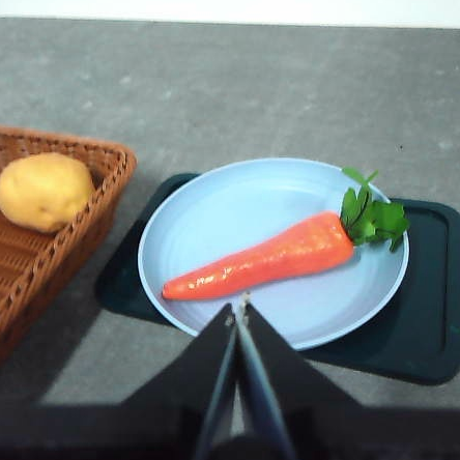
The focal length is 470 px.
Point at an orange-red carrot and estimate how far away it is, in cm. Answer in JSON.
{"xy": [313, 247], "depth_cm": 32.6}
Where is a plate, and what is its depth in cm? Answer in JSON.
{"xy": [239, 203], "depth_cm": 40.8}
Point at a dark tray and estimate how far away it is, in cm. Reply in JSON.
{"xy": [413, 341], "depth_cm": 30.3}
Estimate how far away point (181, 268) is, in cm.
36.1
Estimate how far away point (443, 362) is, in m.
0.289
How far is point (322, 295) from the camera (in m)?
0.332
